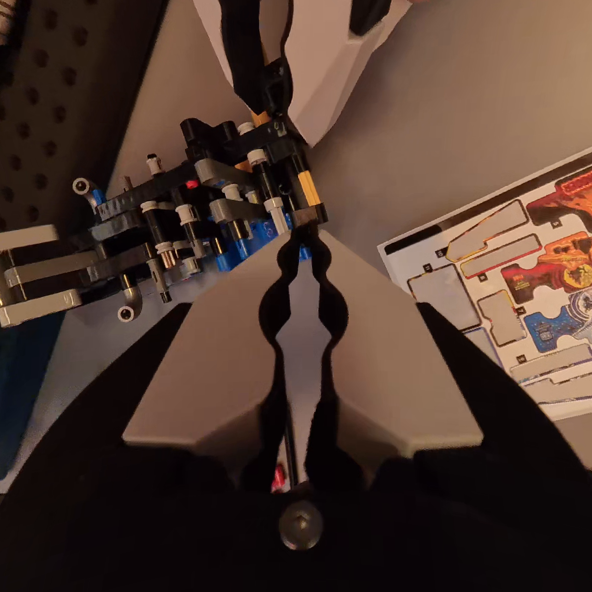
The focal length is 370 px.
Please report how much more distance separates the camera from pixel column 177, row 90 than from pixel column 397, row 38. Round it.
4 cm.
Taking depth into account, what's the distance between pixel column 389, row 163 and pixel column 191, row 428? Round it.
15 cm.
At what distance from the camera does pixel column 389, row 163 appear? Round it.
17 cm.
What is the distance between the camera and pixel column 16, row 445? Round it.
31 cm.
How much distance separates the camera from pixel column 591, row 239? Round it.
15 cm.
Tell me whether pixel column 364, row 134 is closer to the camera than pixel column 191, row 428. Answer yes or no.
No.
